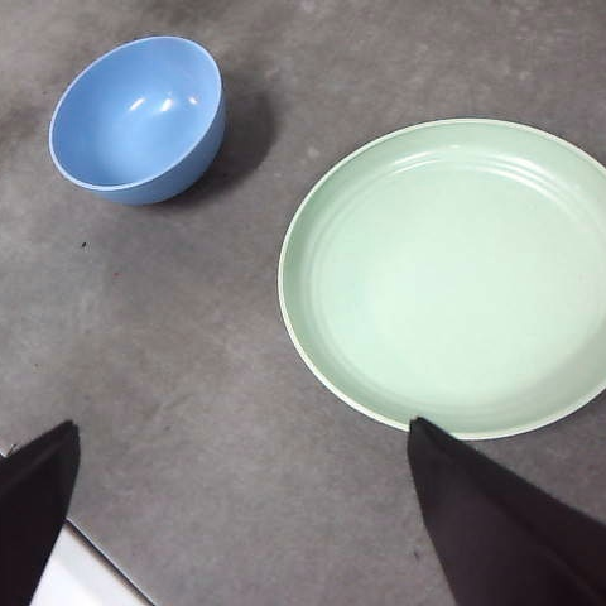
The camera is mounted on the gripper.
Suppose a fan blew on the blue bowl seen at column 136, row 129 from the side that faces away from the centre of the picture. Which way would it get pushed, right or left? Right.
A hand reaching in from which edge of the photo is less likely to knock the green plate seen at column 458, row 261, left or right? Left.
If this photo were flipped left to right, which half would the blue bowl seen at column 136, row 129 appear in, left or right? Right.
